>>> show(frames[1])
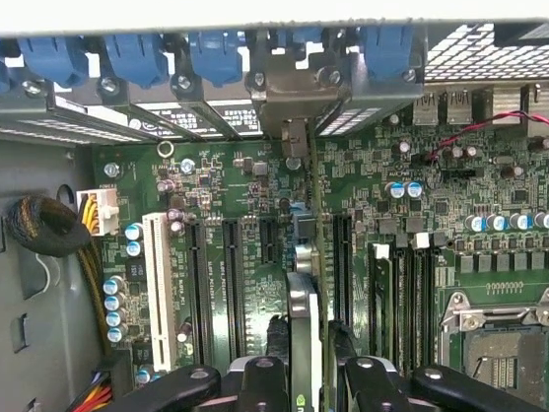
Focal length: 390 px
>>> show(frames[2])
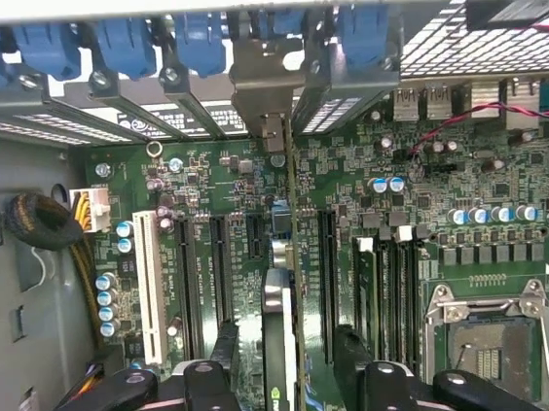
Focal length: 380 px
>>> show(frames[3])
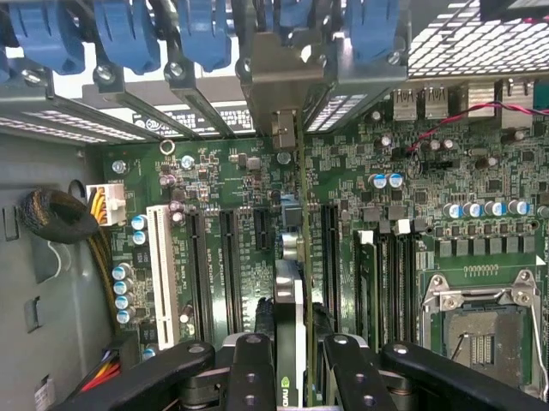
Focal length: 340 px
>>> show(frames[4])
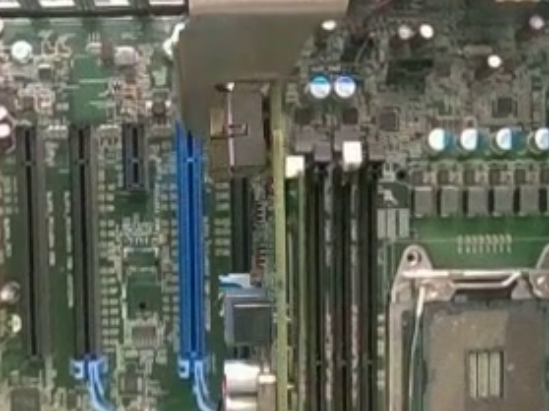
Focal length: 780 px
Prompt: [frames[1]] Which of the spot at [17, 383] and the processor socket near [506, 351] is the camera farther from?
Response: the processor socket near [506, 351]

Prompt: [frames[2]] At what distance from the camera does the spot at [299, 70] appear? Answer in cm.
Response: 10.9 cm

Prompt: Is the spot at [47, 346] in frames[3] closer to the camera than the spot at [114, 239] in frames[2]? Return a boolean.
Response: true

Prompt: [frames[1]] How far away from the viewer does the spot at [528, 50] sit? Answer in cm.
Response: 13.4 cm

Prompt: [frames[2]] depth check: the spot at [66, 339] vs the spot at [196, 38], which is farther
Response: the spot at [66, 339]

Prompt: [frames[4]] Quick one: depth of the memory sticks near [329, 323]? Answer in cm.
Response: 30.4 cm

